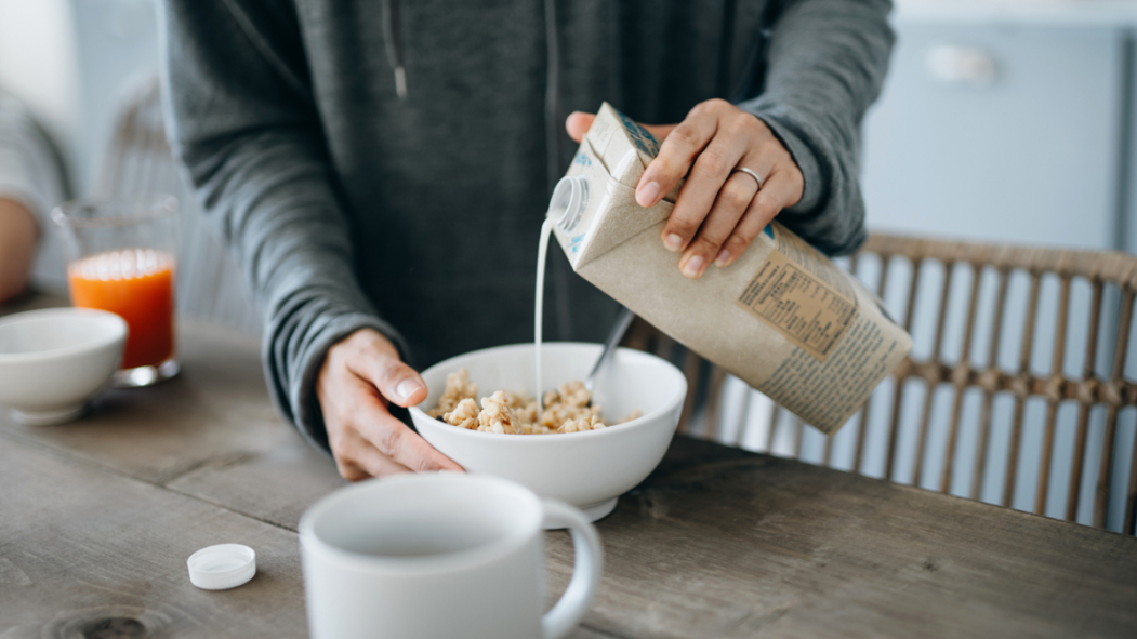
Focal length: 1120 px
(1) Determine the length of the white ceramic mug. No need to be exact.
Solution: around 114mm
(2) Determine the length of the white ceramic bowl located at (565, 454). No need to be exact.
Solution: around 133mm
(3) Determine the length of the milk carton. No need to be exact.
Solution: around 194mm
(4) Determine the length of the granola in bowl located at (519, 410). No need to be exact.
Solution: around 116mm
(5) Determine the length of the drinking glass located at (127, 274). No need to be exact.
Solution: around 143mm
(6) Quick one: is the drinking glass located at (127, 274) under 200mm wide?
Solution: yes
